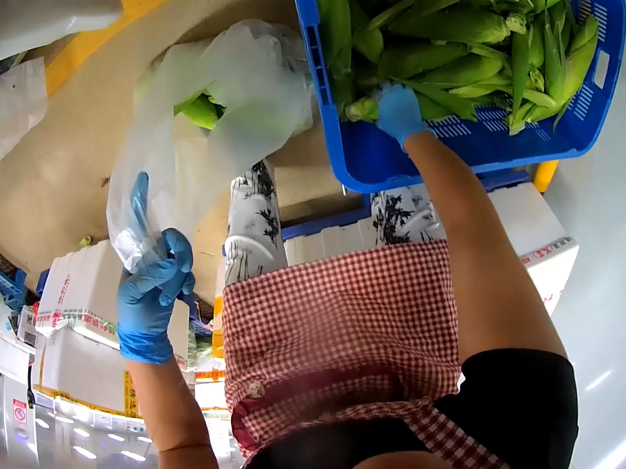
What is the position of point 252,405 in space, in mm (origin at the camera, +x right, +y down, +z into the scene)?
(-100, 280, 377)

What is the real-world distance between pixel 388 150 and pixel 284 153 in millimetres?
427

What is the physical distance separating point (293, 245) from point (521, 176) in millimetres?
892

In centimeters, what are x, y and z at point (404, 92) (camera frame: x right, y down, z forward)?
(16.7, -26.2, 43.8)

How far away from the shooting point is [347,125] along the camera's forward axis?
0.527m

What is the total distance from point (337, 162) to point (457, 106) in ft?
1.026

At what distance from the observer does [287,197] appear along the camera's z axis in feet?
3.050

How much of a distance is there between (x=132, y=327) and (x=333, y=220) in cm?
74.3

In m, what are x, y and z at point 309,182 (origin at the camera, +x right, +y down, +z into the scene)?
(-0.013, -0.182, 0.944)

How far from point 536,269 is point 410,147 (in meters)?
0.606

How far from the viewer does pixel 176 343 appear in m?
1.082

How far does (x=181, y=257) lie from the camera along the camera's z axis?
8.76 inches

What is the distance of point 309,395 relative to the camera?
39.2cm

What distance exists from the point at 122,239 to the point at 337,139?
297 mm

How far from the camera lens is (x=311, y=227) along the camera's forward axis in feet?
2.951

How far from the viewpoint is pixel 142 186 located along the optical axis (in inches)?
8.21

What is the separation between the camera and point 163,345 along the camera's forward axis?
9.80 inches

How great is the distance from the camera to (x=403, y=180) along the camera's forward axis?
450mm
